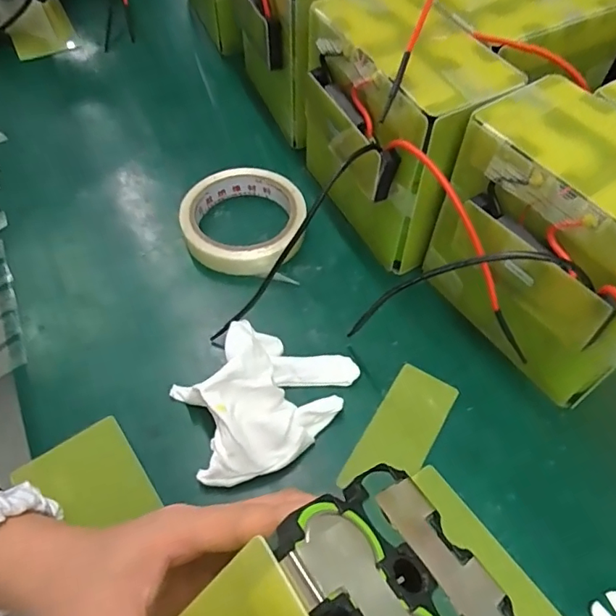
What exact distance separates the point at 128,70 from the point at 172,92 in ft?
0.23

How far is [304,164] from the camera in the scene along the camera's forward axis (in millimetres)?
491

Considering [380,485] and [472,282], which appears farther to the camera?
[472,282]

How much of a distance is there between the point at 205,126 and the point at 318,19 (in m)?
0.20

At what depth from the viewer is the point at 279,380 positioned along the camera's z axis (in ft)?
1.13

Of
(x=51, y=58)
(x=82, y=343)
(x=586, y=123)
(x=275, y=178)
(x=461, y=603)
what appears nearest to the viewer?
(x=461, y=603)

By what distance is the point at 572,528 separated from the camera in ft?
0.98

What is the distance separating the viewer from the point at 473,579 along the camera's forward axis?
178mm

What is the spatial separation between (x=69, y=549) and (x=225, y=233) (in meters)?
0.28

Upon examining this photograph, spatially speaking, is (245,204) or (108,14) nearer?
(245,204)

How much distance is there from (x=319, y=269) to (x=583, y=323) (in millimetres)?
198

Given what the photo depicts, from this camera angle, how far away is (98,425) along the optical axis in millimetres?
328

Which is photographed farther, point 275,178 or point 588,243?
point 275,178

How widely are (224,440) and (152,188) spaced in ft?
0.82

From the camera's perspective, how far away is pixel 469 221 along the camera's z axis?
1.000ft

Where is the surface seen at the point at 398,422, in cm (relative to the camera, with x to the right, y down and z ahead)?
(5.9, 7.4, 33.6)

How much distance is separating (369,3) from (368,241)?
0.543 feet

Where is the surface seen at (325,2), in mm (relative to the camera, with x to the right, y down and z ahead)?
(12, -210, 356)

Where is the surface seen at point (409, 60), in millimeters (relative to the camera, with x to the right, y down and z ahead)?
(60, -146, 305)

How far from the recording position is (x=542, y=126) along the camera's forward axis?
0.28m

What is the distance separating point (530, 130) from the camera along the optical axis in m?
0.28

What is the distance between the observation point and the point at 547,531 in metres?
0.30

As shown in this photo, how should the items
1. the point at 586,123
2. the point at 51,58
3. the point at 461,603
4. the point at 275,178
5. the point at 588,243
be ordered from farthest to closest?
the point at 51,58 > the point at 275,178 > the point at 586,123 > the point at 588,243 > the point at 461,603
